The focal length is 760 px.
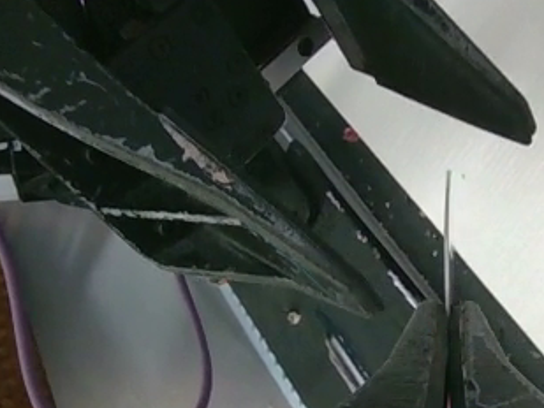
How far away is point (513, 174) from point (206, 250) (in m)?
0.203

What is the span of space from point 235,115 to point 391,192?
0.217 m

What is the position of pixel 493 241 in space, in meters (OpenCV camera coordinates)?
(0.112, 0.019, 0.372)

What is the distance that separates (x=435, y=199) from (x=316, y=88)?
0.396ft

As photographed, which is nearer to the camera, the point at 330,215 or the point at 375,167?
the point at 375,167

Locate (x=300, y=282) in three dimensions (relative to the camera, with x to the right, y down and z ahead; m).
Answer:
(0.008, 0.019, 0.190)

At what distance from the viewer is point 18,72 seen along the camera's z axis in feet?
0.567

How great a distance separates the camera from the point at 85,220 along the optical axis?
719 millimetres

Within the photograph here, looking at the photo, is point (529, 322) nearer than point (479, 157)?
Yes

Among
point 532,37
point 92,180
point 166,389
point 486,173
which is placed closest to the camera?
point 92,180

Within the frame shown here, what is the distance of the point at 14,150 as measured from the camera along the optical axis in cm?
43.5

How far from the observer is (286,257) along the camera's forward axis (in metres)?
0.187

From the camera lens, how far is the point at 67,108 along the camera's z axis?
0.570ft

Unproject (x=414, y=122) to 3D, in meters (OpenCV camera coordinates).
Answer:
(0.079, -0.045, 0.417)

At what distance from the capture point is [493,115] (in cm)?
18.6

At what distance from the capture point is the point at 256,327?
524 millimetres

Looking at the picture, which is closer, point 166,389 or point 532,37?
point 532,37

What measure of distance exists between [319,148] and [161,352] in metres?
0.234

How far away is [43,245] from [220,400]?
0.306m

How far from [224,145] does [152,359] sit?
43.2 cm

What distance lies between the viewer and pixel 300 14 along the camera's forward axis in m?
0.243

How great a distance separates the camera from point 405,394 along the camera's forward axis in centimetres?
9.3

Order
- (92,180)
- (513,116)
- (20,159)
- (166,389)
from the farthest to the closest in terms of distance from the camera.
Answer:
1. (166,389)
2. (20,159)
3. (92,180)
4. (513,116)
